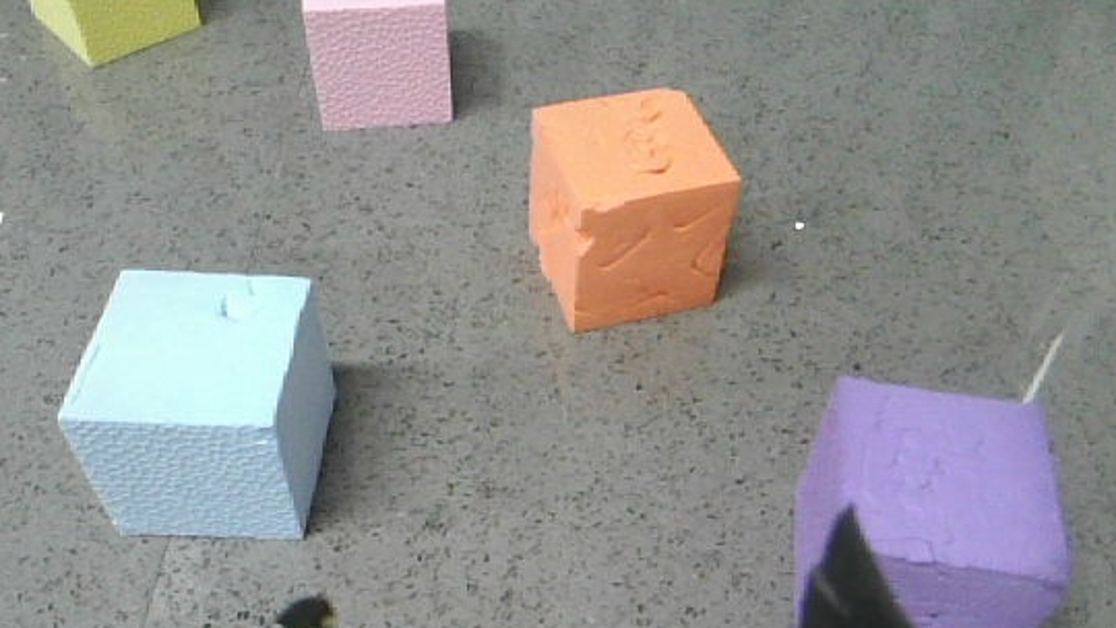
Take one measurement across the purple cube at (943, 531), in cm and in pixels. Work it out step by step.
True size ~ 7.7 cm
Opposite edges: (797, 510), (1067, 549)
Apparent size = sqrt((1067 - 797)**2 + (549 - 510)**2) = 273 px
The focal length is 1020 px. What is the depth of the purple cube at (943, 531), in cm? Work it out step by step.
Depth = focal length * true size / apparent size = 1020 * 7.7 / 273 = 28.8 cm
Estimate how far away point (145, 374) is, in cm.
29.5
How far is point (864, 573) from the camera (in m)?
0.12
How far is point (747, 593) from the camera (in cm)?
31.8
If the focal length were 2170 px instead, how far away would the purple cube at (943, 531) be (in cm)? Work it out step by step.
Depth = focal length * true size / apparent size = 2170 * 7.7 / 273 = 61.2 cm
